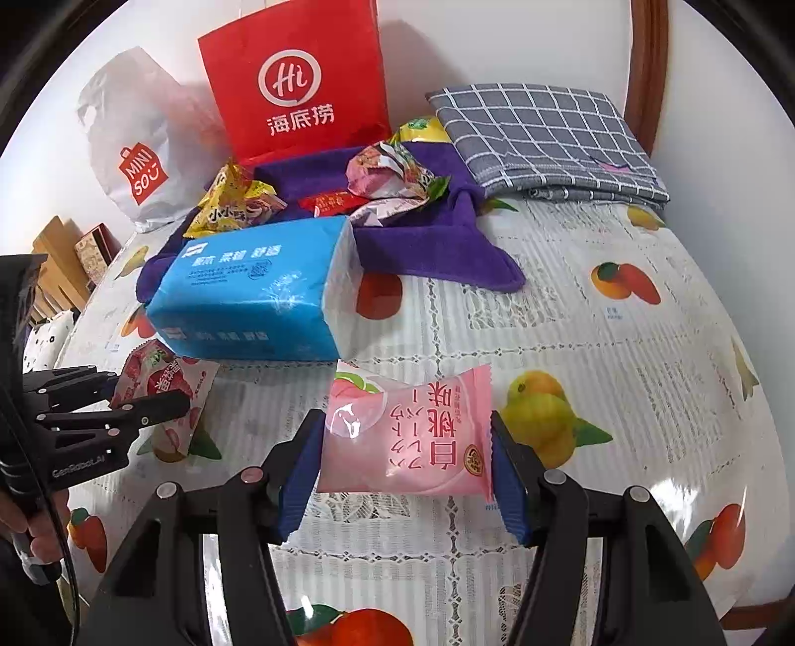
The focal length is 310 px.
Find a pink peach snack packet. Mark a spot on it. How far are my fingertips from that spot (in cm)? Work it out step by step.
Where the fingertips would meet: pixel (406, 422), depth: about 12.9 cm
Pink peach snack packet: pixel (423, 438), depth: about 10.0 cm
Forward = object depth - fingertip depth = 10.0 - 12.9 = -2.9 cm
Right of the fingertips: about 0.6 cm
Down from the fingertips: about -0.2 cm
Straight-line distance = sqrt(forward^2 + right^2 + down^2) = sqrt((-2.9)^2 + 0.6^2 + (-0.2)^2) = 3.0 cm
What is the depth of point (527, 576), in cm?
11.2
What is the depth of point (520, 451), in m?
0.086
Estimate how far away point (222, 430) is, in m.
0.172
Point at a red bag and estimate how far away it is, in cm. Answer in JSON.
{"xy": [321, 93], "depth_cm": 28.3}
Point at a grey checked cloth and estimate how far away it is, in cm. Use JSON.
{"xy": [550, 142], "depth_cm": 32.0}
